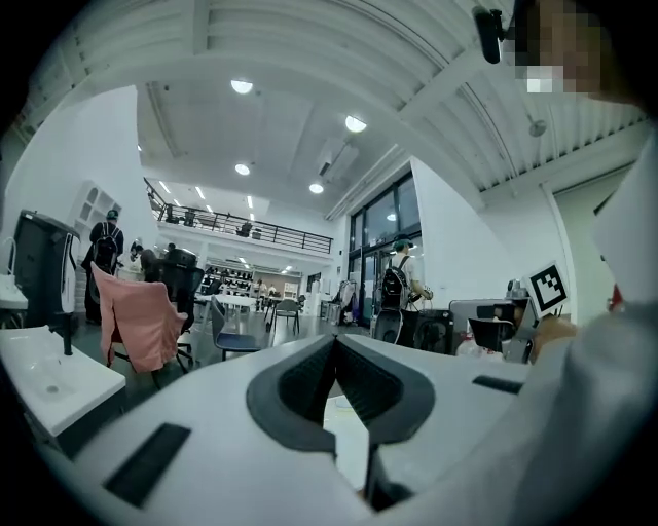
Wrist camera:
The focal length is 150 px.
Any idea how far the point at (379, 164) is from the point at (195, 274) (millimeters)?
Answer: 4769
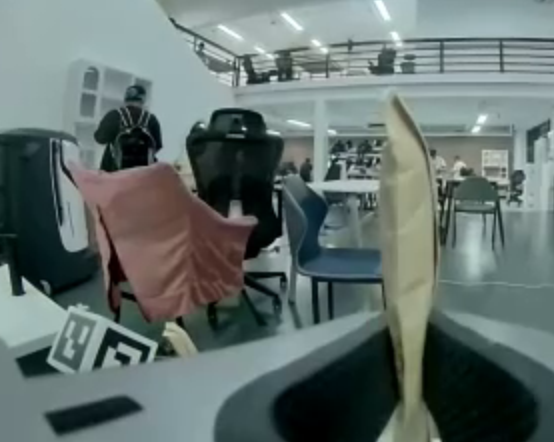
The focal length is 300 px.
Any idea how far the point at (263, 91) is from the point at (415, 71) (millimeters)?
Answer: 3312
